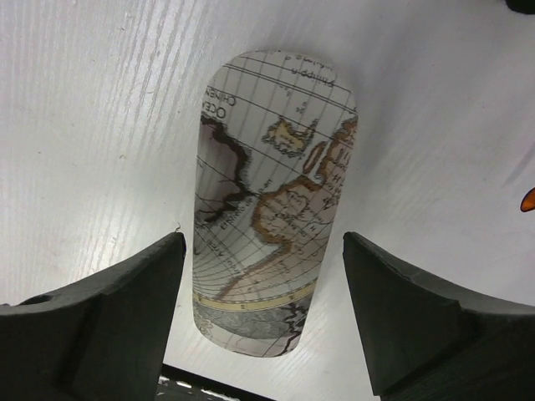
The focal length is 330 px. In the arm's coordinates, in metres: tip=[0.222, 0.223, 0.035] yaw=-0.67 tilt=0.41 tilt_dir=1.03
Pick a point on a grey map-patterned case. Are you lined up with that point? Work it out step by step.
Grey map-patterned case: at (279, 113)
Spot straight below the gripper: (263, 238)
Offset right in the picture: about 0.006 m
Offset up in the picture: about 0.057 m
Picture right, in the arm's axes = (cos(yaw), sin(yaw)) = (cos(-0.67), sin(-0.67)) = (0.784, -0.621)
Picture up, in the arm's axes = (-sin(yaw), cos(yaw)) = (0.621, 0.784)
Move = offset right * picture right + offset up * picture up = 0.006 * (0.784, -0.621) + 0.057 * (0.621, 0.784) = (0.040, 0.041) m
New position = tip + move = (0.222, 0.223) + (0.040, 0.041) = (0.262, 0.264) m
Length of the move = sqrt(0.040^2 + 0.041^2) = 0.057 m
Lined up (within 0.02 m)? 0.057 >= 0.02, so no
